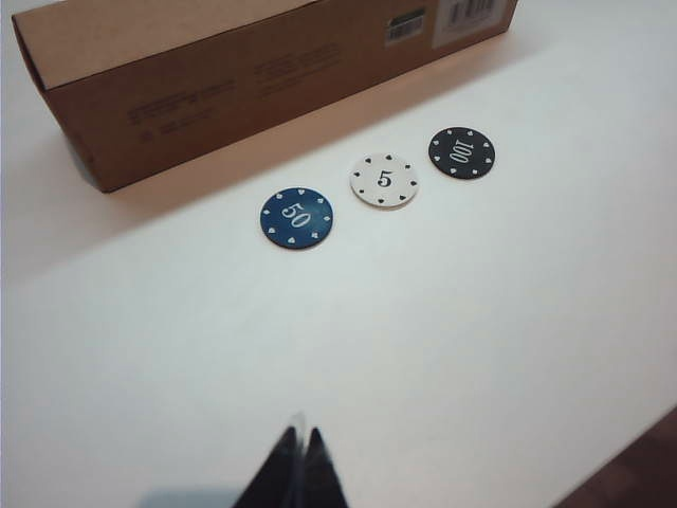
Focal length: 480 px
Estimate depth: the white chip at x=383, y=180. Answer in cm. Digits only.

26.8

What's the distance from my viewpoint to the surface at x=440, y=56 in cm? Digits only.

32.4

Next: the surface at x=48, y=328 or the black chip at x=460, y=151, which is closer to the camera?

surface at x=48, y=328

Looking at this photo, what's the depth of the surface at x=245, y=432 in cm? Digits only.

19.9

What distance separates the surface at x=491, y=445 from the camera in cm? Digits only.

20.0

